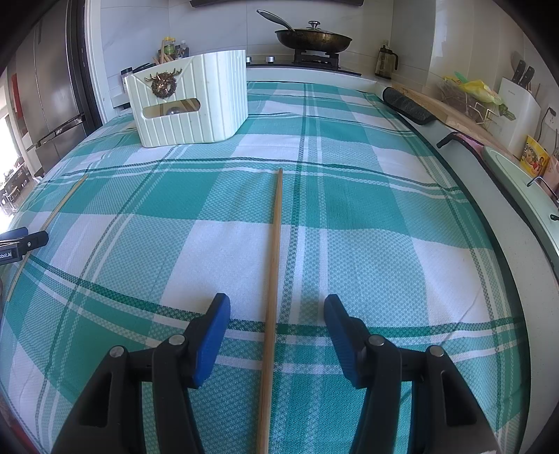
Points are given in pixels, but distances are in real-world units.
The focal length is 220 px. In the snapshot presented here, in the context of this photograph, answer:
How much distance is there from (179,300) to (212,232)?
0.191 ft

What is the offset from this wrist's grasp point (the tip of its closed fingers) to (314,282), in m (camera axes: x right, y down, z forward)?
(0.024, -0.010, 0.004)

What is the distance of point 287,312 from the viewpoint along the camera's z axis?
0.121 m

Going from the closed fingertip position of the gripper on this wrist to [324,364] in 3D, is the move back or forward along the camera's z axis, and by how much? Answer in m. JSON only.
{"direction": "back", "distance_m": 0.029}

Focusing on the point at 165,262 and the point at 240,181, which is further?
the point at 240,181

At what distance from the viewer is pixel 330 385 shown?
93 millimetres

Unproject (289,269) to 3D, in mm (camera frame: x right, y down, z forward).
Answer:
(9, 18, 139)

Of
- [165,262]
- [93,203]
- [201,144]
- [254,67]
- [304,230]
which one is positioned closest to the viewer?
[165,262]

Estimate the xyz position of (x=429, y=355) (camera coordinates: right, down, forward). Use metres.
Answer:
(0.059, 0.044, 0.058)

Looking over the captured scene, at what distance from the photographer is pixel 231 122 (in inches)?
9.97

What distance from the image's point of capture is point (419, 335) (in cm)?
10.5

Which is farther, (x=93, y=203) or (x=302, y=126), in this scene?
(x=302, y=126)

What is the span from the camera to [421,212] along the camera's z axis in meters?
0.175

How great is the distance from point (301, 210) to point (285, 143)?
0.128 metres

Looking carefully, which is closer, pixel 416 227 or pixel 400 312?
pixel 400 312

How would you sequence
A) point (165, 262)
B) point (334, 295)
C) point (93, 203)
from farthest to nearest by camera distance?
point (93, 203)
point (165, 262)
point (334, 295)

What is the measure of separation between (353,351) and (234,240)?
4.36 inches

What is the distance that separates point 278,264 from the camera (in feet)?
0.463

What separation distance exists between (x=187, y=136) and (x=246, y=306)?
24.6cm

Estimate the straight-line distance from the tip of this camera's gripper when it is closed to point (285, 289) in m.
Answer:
0.009

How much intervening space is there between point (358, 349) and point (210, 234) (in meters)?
0.128

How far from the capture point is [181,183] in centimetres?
20.0

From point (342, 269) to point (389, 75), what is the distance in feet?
3.837

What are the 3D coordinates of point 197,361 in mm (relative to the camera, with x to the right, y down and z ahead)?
(-28, 43, 65)

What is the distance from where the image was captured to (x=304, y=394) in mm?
90

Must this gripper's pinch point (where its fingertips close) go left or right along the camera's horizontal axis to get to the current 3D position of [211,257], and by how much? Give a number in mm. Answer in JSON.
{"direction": "left", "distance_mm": 45}

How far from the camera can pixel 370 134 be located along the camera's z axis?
0.287 m
